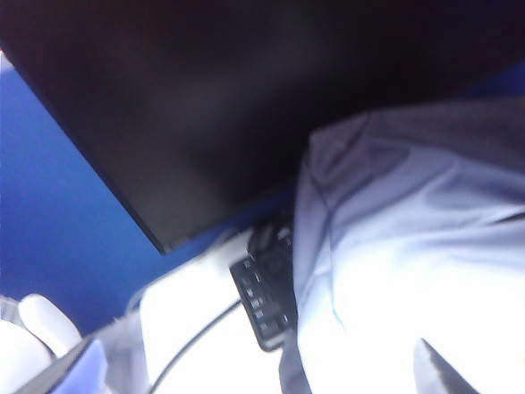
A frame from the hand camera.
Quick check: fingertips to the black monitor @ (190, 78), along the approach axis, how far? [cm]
35.3
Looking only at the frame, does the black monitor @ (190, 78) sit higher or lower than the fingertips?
higher
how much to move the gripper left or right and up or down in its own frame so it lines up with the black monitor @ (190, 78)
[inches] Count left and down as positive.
[4.0, 1.3]
